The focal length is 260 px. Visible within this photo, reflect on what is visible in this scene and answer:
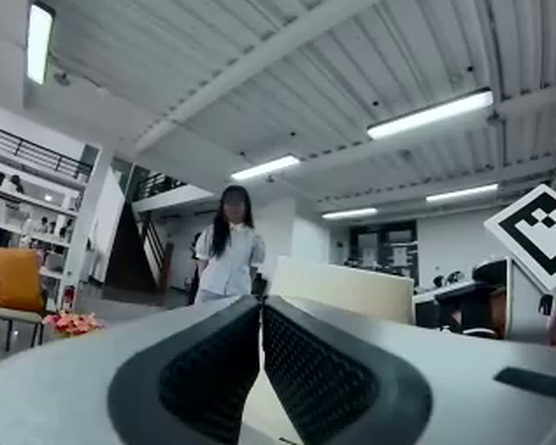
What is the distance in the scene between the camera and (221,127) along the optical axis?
135.77 inches

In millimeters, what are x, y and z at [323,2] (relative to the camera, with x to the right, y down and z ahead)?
(378, -1626, 1550)

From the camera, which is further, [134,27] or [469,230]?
[469,230]

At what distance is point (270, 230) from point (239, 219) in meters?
3.793

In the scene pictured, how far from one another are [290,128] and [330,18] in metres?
1.851

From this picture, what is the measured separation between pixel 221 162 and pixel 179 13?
2.998 m

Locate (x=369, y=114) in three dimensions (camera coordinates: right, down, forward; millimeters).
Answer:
(1123, -1265, 2936)

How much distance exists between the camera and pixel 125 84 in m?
2.572

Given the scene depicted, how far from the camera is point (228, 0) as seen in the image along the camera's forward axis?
1564 millimetres

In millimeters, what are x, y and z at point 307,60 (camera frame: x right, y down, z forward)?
(300, -1491, 2153)

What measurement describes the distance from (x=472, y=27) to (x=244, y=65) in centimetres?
204.4

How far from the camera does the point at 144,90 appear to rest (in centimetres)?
268.3

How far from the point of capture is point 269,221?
5692 mm

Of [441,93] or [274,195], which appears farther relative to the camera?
[274,195]

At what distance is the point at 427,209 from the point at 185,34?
5.703m

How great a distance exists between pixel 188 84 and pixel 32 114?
8.855 ft

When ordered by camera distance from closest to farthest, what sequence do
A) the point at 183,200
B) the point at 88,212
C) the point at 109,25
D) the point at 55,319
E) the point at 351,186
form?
the point at 55,319 < the point at 109,25 < the point at 88,212 < the point at 351,186 < the point at 183,200

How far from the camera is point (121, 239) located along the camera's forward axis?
628.9 centimetres

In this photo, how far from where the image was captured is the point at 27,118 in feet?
9.298

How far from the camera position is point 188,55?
214.8cm

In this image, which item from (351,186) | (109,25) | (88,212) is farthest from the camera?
(351,186)

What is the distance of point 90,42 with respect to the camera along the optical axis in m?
1.887

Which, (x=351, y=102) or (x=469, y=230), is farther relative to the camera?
(x=469, y=230)
